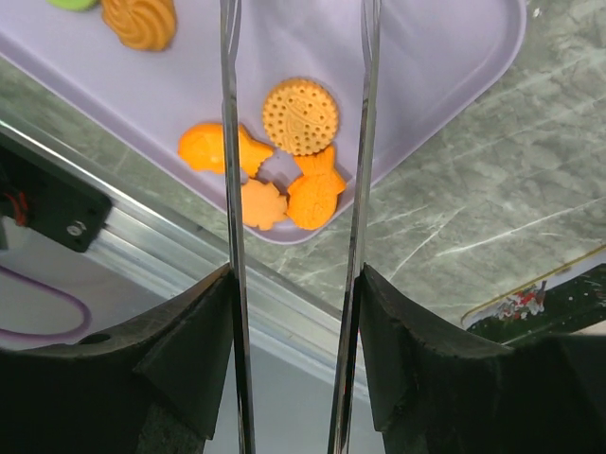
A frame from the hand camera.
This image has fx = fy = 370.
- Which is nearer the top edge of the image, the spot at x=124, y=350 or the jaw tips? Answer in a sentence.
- The jaw tips are nearer the top of the image than the spot at x=124, y=350.
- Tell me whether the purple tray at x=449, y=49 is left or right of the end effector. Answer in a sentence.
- Pretty sure it's right.
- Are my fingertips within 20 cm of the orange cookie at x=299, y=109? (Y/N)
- Y
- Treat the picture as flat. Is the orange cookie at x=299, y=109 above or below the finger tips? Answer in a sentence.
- In the picture, the orange cookie at x=299, y=109 is above the finger tips.
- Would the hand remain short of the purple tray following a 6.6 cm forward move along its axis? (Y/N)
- Y
